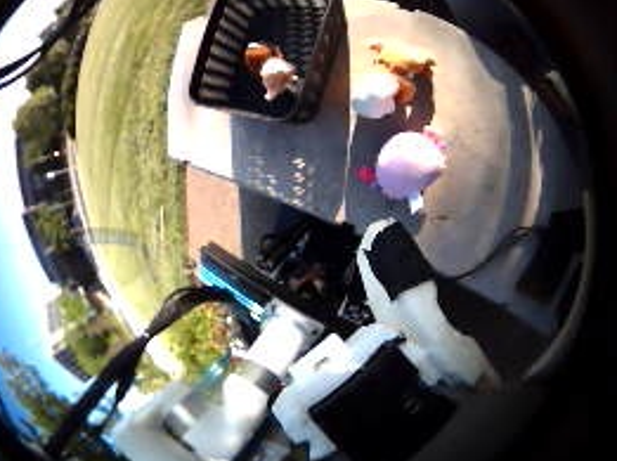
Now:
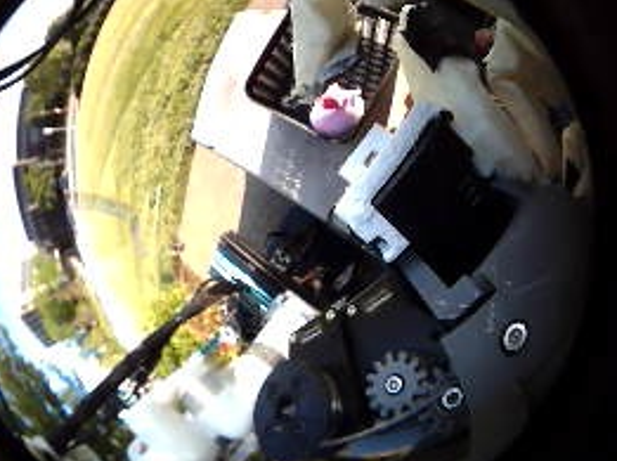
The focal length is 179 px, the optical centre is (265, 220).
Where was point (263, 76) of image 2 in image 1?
[208, 77]
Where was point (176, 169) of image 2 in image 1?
[173, 189]
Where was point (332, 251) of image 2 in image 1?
[331, 245]
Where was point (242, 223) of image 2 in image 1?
[244, 231]
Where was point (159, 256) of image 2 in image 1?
[175, 277]
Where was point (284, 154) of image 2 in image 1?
[251, 152]
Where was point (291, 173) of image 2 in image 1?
[262, 169]
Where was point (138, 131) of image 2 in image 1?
[132, 160]
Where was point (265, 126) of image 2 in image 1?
[228, 127]
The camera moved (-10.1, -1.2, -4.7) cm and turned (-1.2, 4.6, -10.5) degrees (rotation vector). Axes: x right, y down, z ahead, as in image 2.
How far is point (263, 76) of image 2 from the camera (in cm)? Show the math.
Match in image 1: (208, 77)
Lens distortion: too large to triangulate
Estimated depth: about 39.7 cm
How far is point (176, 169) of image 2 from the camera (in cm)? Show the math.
Match in image 1: (173, 189)
Lens distortion: too large to triangulate
Estimated depth: about 164.0 cm
